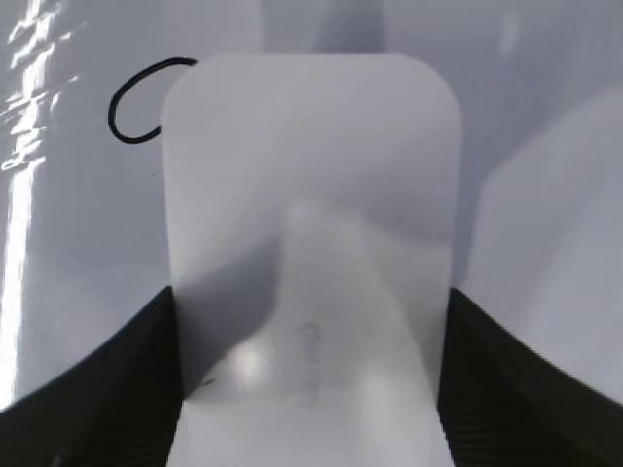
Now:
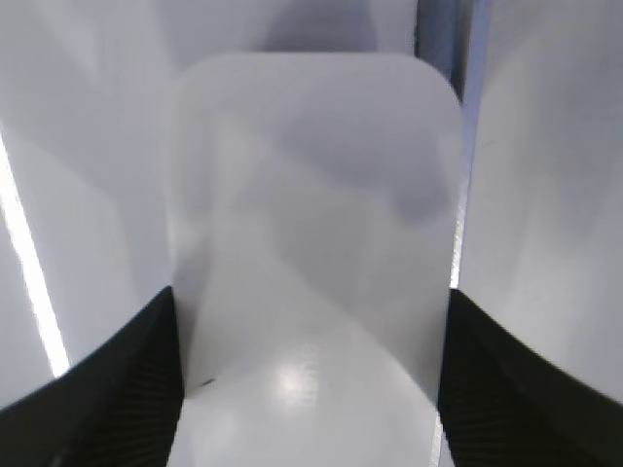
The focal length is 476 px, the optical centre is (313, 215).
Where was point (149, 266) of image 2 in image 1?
[576, 286]
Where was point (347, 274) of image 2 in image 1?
out of view
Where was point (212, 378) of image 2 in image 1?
moved
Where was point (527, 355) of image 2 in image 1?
on the gripper
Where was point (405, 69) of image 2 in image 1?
moved
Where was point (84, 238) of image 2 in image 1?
[540, 244]
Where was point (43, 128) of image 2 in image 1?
[583, 142]
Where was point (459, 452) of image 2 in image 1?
on the gripper
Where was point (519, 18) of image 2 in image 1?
out of view
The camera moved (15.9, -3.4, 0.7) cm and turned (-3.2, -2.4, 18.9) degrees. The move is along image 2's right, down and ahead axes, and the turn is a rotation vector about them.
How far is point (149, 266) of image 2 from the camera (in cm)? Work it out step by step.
In image 1: (576, 286)
Lens distortion: small
Without the rotation = (576, 286) rotated by (3.2, 2.4, -18.9) degrees = (607, 167)
Parallax in x = 607 − 149 = 458 px
Pixels from centre = 607 − 313 = 294 px
Depth = (focal length × move right − pixels from centre × move ahead) / parallax = (476 × 15.9 − 294 × 0.7) / 458 = (7568.4 − 205.8) / 458 = 7362.6 / 458 = 16.1 cm
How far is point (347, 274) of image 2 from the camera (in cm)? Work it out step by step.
In image 1: out of view, so can't triangulate
Depth by eye ≈ 10.7 cm
